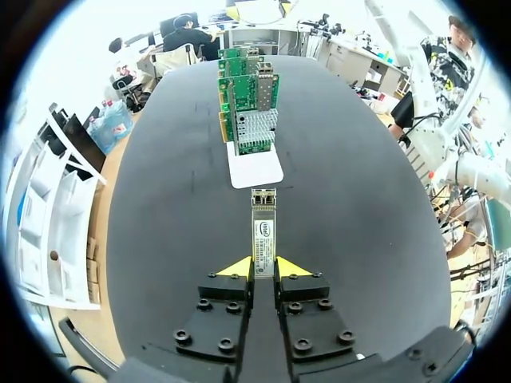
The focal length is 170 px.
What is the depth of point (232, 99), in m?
0.154
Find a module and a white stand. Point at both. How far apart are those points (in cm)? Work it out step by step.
Module: at (247, 79), depth ≈ 14.3 cm
White stand: at (258, 169), depth ≈ 26.3 cm
Gap in the image plane ≈ 7.9 cm
Depth gap = 26.3 - 14.3 = 12.0 cm
Total distance = √(gap in the image plane² + depth gap²) = √(7.9² + 12.0²) = 14.4 cm
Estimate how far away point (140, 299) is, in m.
0.157
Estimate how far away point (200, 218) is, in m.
0.224
